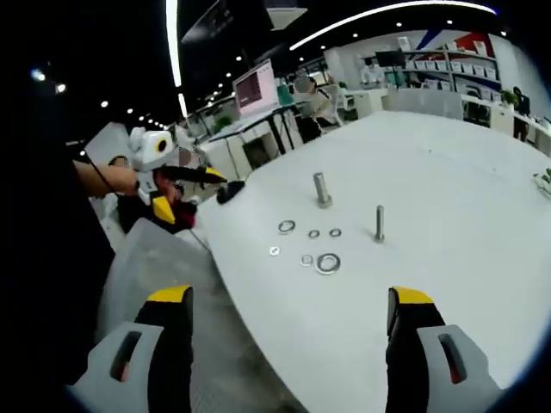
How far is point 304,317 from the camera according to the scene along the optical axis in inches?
7.34

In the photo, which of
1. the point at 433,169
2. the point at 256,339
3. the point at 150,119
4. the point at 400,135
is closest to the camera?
the point at 256,339

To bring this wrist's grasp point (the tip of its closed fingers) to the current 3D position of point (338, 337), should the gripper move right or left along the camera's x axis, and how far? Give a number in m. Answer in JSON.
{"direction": "right", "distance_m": 0.056}

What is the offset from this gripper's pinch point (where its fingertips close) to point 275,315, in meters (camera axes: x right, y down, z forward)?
(-0.012, 0.068, 0.075)

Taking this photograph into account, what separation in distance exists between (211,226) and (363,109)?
311.8 cm

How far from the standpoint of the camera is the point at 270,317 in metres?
0.199

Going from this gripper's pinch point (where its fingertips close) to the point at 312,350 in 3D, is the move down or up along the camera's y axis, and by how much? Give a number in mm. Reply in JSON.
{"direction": "down", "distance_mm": 86}

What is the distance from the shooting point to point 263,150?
94.57 inches

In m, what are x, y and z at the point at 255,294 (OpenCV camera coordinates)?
(-0.037, 0.118, 0.235)

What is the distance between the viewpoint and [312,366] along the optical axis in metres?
0.135

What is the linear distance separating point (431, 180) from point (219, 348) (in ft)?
1.551

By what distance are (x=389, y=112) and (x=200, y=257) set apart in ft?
3.851

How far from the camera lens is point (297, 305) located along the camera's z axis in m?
0.202

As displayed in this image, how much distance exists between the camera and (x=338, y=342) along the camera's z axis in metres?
0.148

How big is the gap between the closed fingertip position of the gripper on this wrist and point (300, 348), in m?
0.094

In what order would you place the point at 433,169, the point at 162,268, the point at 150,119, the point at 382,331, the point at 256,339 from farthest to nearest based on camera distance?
1. the point at 150,119
2. the point at 433,169
3. the point at 162,268
4. the point at 256,339
5. the point at 382,331

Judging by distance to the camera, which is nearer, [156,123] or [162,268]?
[162,268]

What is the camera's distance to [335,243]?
263mm

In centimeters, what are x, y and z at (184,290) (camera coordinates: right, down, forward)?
(-5.8, 4.8, 9.1)

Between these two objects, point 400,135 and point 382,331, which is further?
point 400,135

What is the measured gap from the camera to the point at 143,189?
0.273m

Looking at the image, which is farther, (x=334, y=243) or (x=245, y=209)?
(x=245, y=209)

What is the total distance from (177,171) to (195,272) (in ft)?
0.647

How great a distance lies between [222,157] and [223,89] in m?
2.900

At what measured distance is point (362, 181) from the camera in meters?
0.369

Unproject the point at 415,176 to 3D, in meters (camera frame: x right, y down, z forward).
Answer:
(0.289, -0.073, 0.315)

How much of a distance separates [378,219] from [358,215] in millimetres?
72
